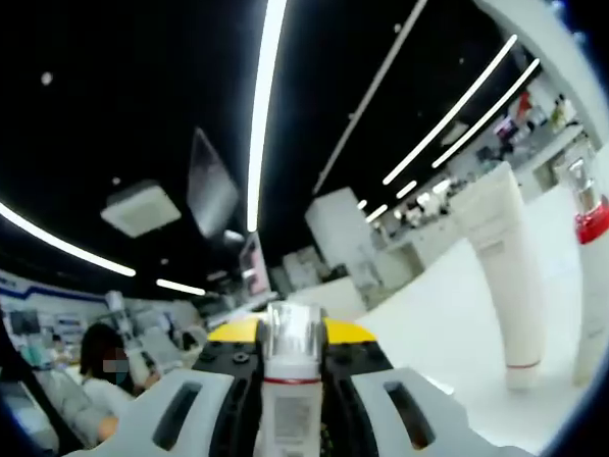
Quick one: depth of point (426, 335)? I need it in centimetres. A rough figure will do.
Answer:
Approx. 30 centimetres
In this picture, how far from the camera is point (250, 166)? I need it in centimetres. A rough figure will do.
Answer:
Approx. 274 centimetres
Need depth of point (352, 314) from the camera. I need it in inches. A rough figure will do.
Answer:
Approx. 78 inches
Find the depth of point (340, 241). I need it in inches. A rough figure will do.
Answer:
Approx. 172 inches
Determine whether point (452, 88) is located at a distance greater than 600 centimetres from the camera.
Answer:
No
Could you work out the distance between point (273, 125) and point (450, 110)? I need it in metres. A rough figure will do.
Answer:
Approx. 3.76 metres
